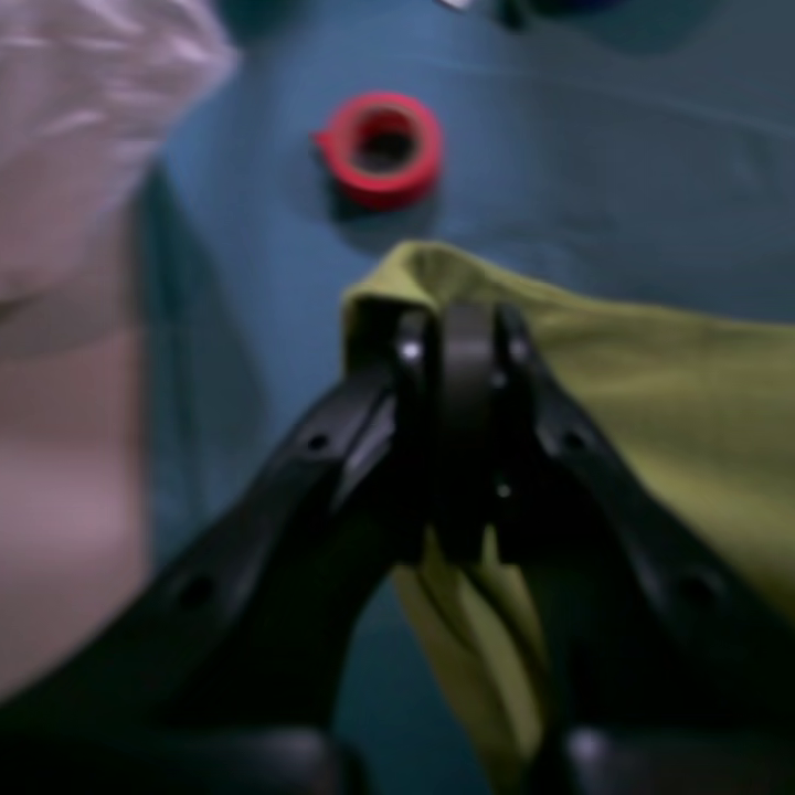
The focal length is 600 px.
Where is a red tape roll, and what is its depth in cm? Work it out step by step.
Position in the image: (378, 141)
Opposite edges: (359, 96), (412, 203)
Span in the image = sqrt((412 - 359)**2 + (203 - 96)**2) = 119 px
Actual span ~ 5.2 cm
Depth = focal length * actual span / span in the image = 600 * 5.2 / 119 = 26.2 cm
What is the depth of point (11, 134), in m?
0.20
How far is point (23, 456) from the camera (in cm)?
23.0
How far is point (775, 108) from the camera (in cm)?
26.8
